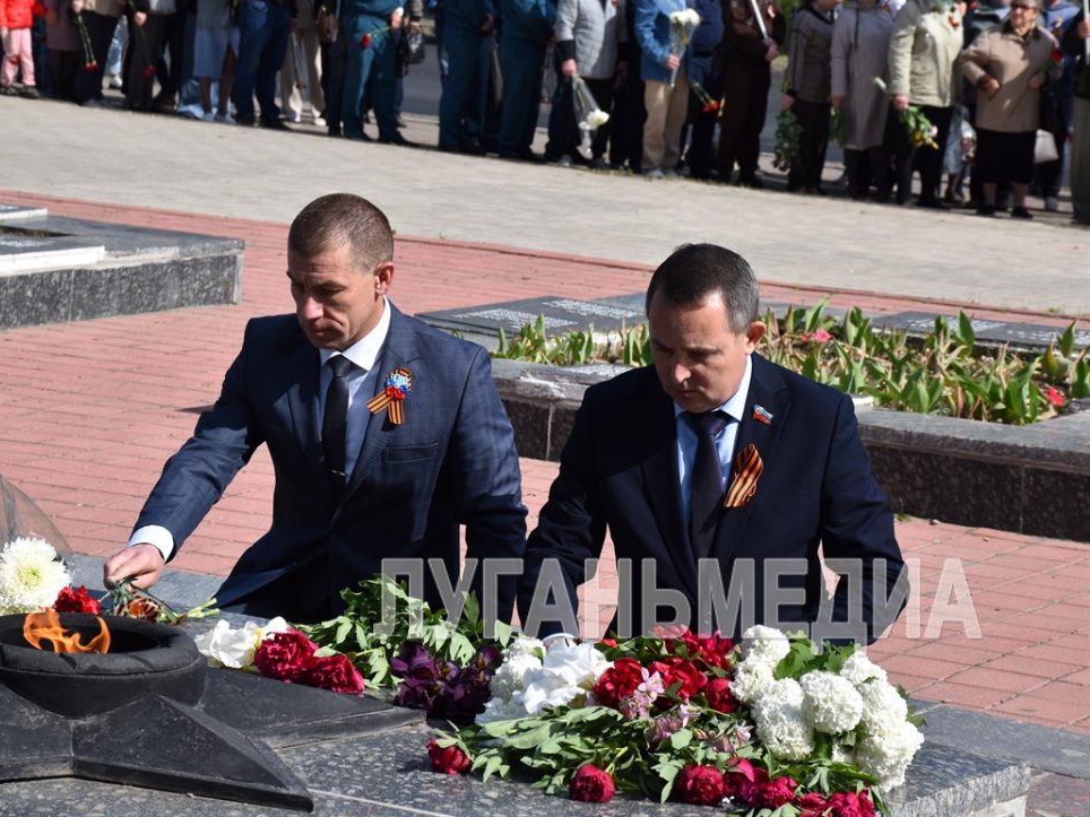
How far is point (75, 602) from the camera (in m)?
7.545
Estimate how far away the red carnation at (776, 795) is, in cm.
633.3
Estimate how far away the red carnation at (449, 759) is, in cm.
674.8
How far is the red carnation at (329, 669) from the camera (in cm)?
751.6
